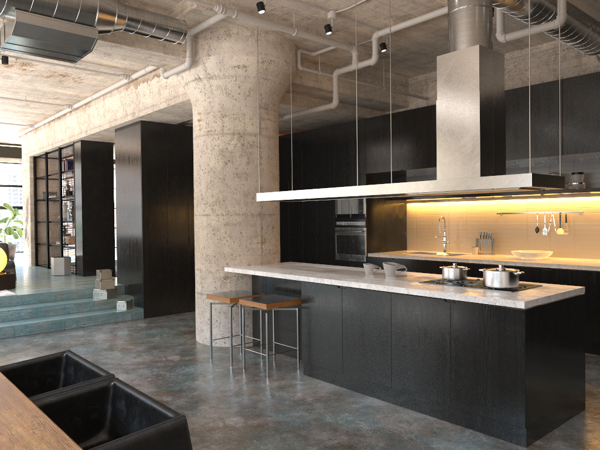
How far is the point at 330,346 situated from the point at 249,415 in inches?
40.7

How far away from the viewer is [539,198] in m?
7.00

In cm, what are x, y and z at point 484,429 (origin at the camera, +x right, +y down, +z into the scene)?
(127, 141, 358)

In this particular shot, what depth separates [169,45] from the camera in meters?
5.74

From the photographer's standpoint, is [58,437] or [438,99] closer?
[58,437]

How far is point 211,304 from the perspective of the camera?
18.3ft

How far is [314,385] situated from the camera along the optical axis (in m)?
4.68

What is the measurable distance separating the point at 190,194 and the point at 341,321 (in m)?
4.62

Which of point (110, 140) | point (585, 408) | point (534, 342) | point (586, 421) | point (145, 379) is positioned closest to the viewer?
point (534, 342)

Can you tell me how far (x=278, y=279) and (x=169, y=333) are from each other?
2.03 m

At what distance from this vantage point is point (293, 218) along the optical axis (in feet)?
30.4

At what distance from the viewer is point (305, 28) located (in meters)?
6.23

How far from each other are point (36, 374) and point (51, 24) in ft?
9.70

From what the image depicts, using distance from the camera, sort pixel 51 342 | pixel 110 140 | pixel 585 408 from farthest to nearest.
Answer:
pixel 110 140 > pixel 51 342 > pixel 585 408

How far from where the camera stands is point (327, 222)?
28.3 ft

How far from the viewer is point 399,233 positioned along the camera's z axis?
335 inches

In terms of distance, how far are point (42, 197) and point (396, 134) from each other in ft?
27.6

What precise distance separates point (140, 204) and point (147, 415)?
6.11 m

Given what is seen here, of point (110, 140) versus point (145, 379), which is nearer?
point (145, 379)

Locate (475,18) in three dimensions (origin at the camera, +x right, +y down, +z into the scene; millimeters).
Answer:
(1338, -1575, 3962)

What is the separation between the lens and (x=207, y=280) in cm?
620

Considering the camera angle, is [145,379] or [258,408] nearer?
[258,408]

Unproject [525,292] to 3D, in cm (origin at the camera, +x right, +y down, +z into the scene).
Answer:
(162, 49, 373)
